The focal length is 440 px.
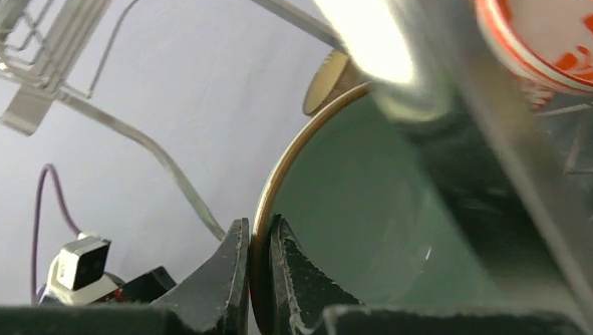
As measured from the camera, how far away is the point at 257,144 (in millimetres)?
867

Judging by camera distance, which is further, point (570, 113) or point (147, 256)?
point (147, 256)

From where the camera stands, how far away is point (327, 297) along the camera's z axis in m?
0.082

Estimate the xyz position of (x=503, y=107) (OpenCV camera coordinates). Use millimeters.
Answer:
(32, -9, 69)

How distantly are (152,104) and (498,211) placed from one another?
31.47 inches

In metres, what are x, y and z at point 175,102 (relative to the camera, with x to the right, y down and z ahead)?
(-0.232, -0.123, 0.815)

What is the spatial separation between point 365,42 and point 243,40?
0.812 m

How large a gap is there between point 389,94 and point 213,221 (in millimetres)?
376

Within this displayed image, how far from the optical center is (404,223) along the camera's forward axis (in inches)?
7.06

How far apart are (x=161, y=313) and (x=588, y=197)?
302 mm

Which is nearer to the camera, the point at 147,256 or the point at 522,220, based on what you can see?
the point at 522,220

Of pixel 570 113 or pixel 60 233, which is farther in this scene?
pixel 60 233

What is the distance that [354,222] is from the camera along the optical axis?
171mm

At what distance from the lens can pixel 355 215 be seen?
17.1cm

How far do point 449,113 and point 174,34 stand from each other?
81.5 centimetres

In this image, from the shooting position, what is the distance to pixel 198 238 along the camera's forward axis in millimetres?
850

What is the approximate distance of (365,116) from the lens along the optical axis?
0.512 feet

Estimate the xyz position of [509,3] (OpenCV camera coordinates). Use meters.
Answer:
(0.106, -0.082, 0.226)

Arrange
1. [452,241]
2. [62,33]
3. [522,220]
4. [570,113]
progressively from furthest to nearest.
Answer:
[62,33]
[570,113]
[452,241]
[522,220]

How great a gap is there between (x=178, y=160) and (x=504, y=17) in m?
0.694

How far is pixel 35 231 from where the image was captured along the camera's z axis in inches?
29.87

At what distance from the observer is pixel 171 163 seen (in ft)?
1.414

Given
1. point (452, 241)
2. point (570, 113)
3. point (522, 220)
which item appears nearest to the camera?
point (522, 220)
